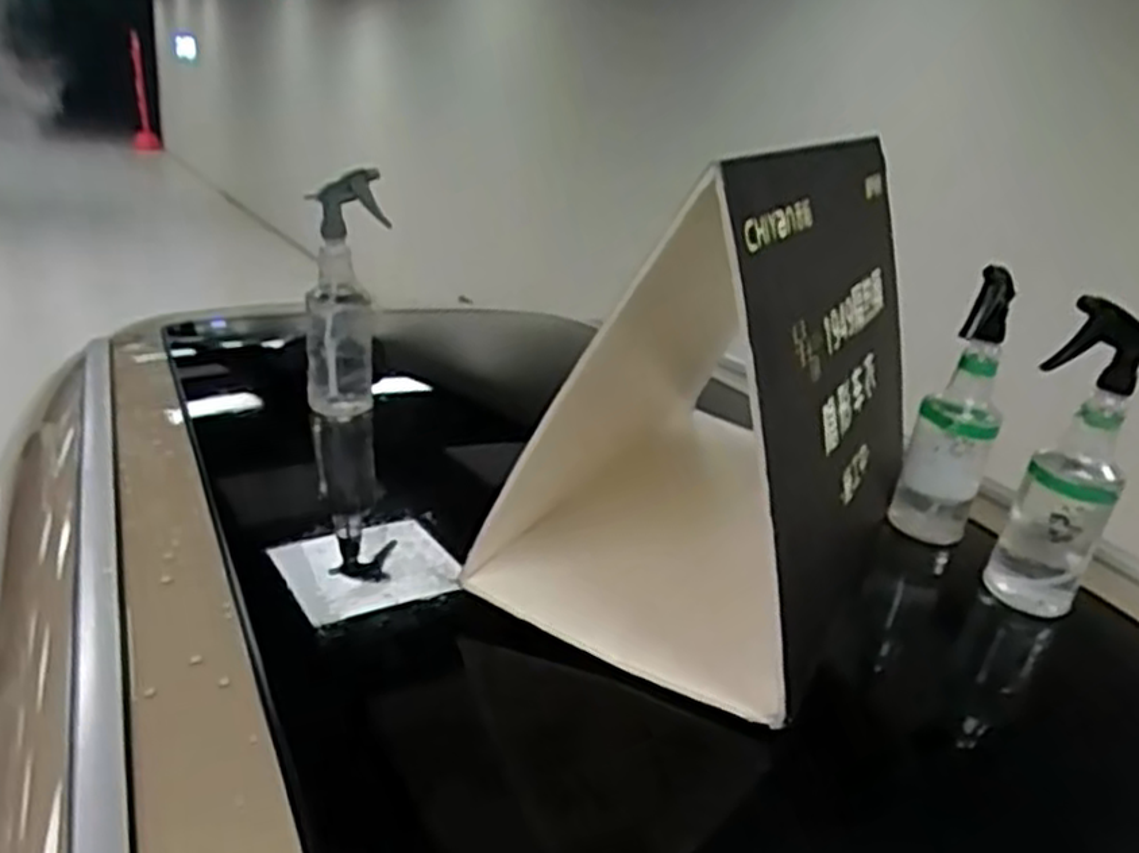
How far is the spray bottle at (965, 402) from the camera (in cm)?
106.5
